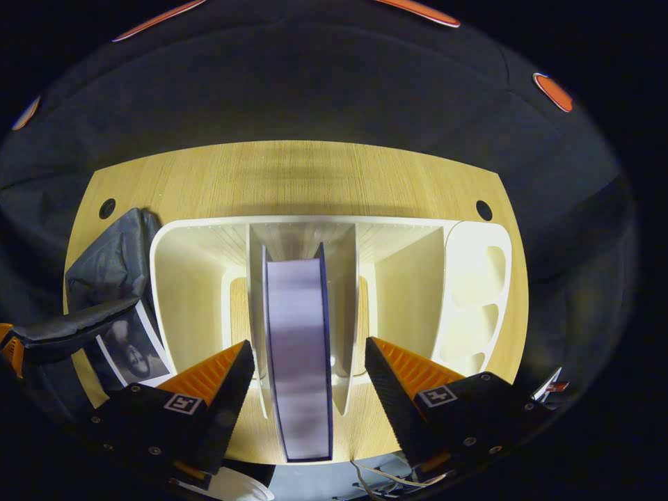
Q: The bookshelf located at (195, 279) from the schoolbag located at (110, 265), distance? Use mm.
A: 207 mm
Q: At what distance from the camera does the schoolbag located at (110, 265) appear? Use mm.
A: 224 mm
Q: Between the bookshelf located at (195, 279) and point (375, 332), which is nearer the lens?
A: The bookshelf located at (195, 279)
